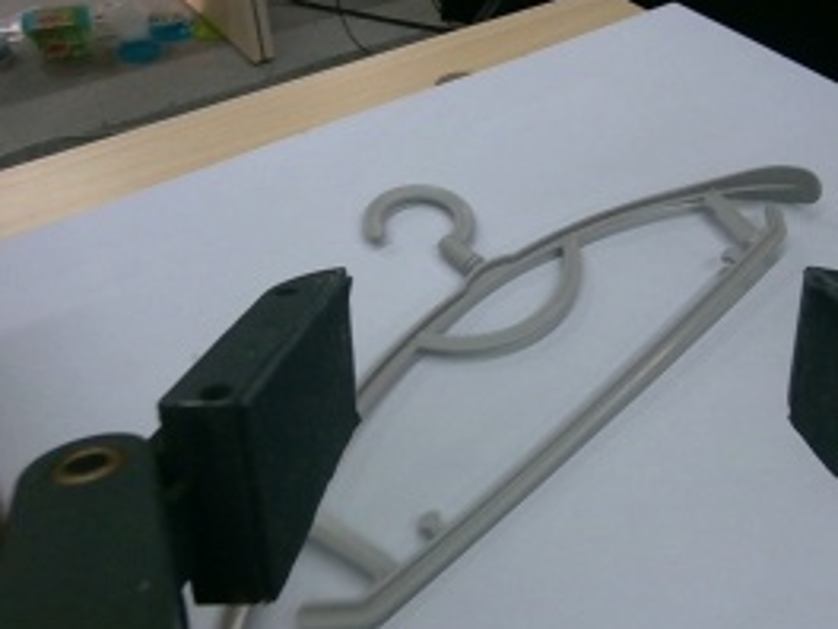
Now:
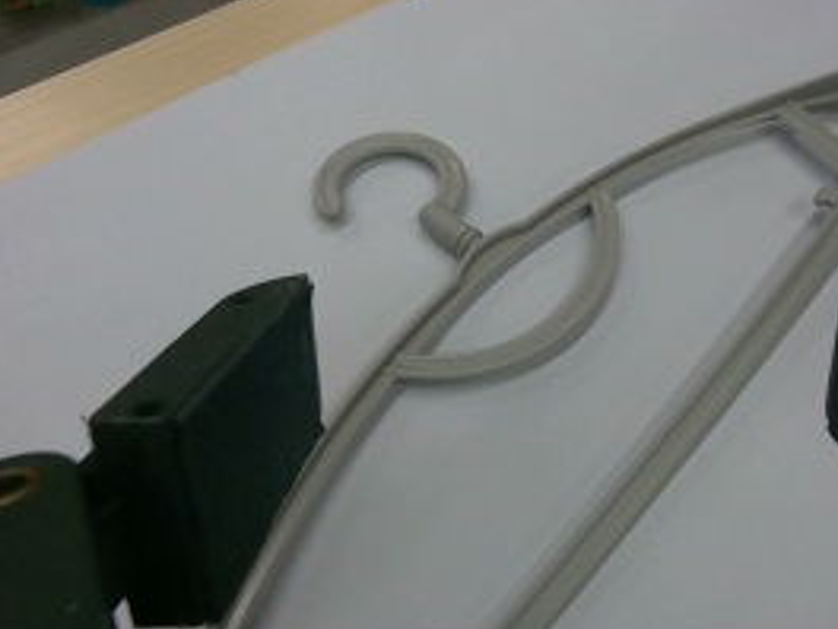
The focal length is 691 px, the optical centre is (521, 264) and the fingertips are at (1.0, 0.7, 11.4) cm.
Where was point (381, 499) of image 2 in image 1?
[403, 425]
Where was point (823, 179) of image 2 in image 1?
[728, 244]
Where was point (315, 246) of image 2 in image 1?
[359, 260]
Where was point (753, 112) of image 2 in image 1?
[686, 194]
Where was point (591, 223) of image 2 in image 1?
[562, 260]
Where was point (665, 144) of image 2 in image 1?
[620, 210]
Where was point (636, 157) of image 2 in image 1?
[599, 217]
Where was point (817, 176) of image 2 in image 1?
[725, 241]
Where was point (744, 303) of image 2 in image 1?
[665, 321]
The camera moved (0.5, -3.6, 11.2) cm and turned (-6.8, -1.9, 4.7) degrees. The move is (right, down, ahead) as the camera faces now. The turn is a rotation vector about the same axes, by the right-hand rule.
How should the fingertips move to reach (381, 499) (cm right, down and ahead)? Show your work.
Same point in image 1: (403, 425)
Lens distortion: small
Without the rotation = (403, 425) rotated by (6.8, 1.9, -4.7) degrees = (439, 348)
Parallax in y = 348 − 499 = -151 px
Pixels from centre = 348 − 264 = 84 px
Depth = (focal length × move down − pixels from centre × move ahead) / parallax = (691 × (-3.6) − 84 × 11.2) / (-151) = (-2487.6 − 940.8) / (-151) = -3428.4 / (-151) = 22.7 cm
Right of the camera = (x − centre x) × depth / focal length = (381 − 521) × 22.7 / 691 = -4.6 cm
Down from the camera = (y − centre y) × depth / focal length = (499 − 264) × 22.7 / 691 = 7.7 cm
Offset = (right, down, depth) − fingertips = (-4.6, 7.7, 22.7) − (1.0, 0.7, 11.4) = (-5.6, 7.0, 11.3) cm
Between the fingers? no
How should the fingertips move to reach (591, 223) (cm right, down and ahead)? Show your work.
Same point in image 1: (562, 260)
Lens distortion: small
Without the rotation = (562, 260) rotated by (6.8, 1.9, -4.7) degrees = (582, 173)
Parallax in y = 173 − 223 = -50 px
Pixels from centre = 173 − 264 = -91 px
Depth = (focal length × move down − pixels from centre × move ahead) / parallax = (691 × (-3.6) − (-91) × 11.2) / (-50) = (-2487.6 − (-1019.2)) / (-50) = -1468.4 / (-50) = 29.4 cm
Right of the camera = (x − centre x) × depth / focal length = (591 − 521) × 29.4 / 691 = 3.0 cm
Down from the camera = (y − centre y) × depth / focal length = (223 − 264) × 29.4 / 691 = -1.7 cm
Offset = (right, down, depth) − fingertips = (3.0, -1.7, 29.4) − (1.0, 0.7, 11.4) = (2.0, -2.4, 18.0) cm
Between the fingers? no
